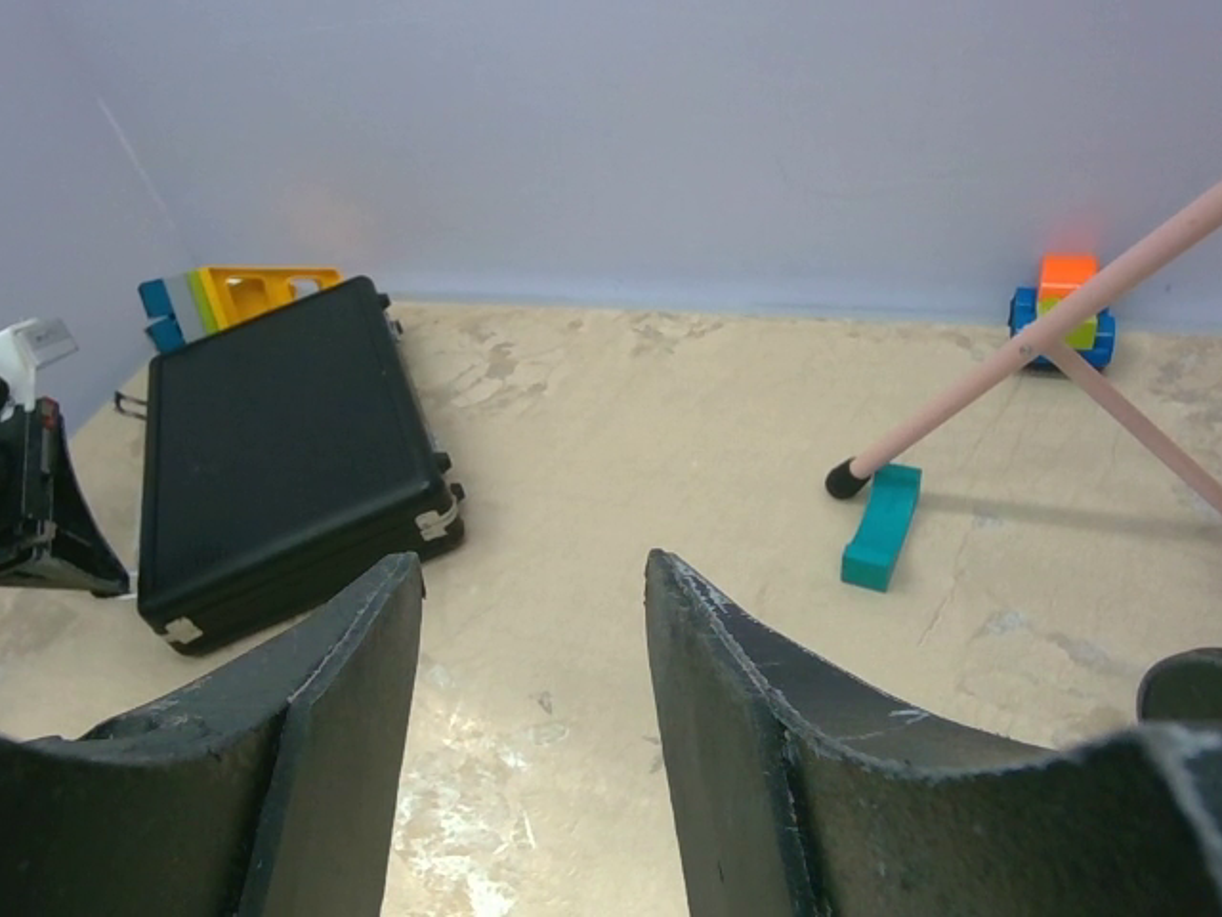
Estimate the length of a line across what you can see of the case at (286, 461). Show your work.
Actual size ≈ 20.4 cm
Opposite edges: (142, 519), (419, 409)
Apparent size = √((419 - 142)² + (519 - 409)²) = 298 px
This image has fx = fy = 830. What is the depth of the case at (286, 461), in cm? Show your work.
Depth = focal length × actual size / apparent size = 830 × 20.4 / 298 = 56.8 cm
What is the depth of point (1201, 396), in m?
0.49
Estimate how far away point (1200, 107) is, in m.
0.47
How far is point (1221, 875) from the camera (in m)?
0.03
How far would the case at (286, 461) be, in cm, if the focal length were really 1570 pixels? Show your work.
Depth = focal length × actual size / apparent size = 1570 × 20.4 / 298 = 107.5 cm
